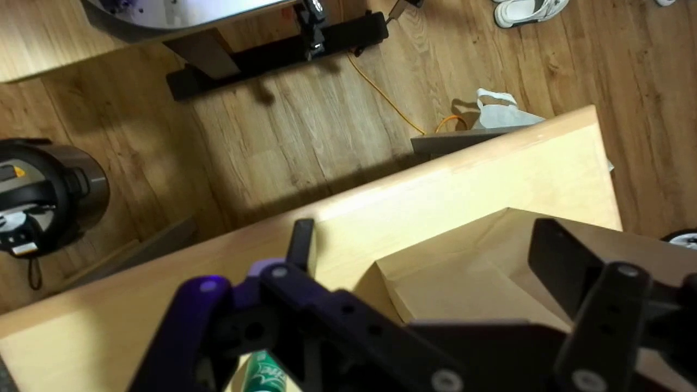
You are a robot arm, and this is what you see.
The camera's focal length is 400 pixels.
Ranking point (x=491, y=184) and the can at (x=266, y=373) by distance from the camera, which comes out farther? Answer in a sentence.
From the camera's viewpoint, the farther of point (x=491, y=184) and the can at (x=266, y=373) is point (x=491, y=184).
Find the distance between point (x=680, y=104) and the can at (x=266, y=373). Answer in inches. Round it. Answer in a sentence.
The straight-line distance between point (x=680, y=104) and the can at (x=266, y=373) is 70 inches.
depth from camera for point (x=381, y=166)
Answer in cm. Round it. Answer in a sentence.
Point (x=381, y=166) is at a depth of 135 centimetres.
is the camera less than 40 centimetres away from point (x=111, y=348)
No
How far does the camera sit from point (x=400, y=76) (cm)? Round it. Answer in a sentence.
From the viewpoint of this photo, point (x=400, y=76) is 132 centimetres away.
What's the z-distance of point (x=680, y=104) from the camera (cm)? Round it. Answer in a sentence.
The distance between the lens and point (x=680, y=104) is 151 centimetres.
